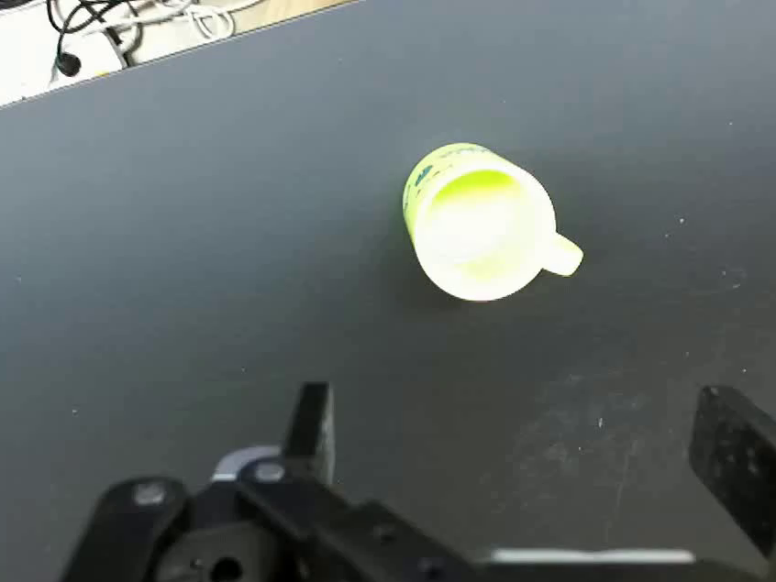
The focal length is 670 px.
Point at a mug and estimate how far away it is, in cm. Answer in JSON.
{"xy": [481, 225], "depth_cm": 46.5}
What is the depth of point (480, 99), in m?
0.469
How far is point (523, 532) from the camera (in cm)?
62.3
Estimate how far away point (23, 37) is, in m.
1.072
